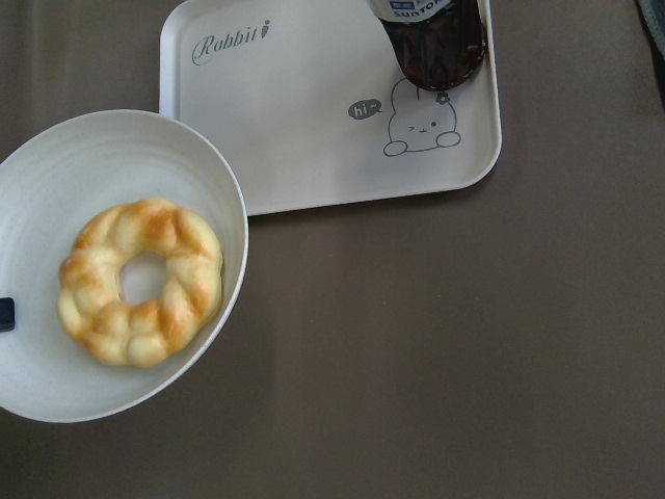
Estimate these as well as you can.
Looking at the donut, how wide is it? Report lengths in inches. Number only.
4
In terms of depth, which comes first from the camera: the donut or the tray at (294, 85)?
donut
